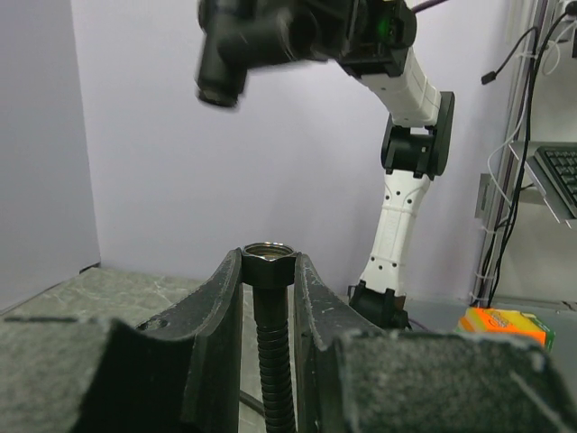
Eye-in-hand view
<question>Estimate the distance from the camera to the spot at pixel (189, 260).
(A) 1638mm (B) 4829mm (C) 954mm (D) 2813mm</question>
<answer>C</answer>
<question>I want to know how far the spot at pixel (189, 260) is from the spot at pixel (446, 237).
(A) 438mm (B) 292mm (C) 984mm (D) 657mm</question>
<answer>D</answer>
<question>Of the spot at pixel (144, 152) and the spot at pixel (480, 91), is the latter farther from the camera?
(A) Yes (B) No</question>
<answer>B</answer>
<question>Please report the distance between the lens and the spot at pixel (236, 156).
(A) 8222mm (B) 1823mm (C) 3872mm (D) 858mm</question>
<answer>D</answer>
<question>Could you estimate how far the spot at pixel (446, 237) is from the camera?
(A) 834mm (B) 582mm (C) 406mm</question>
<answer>A</answer>
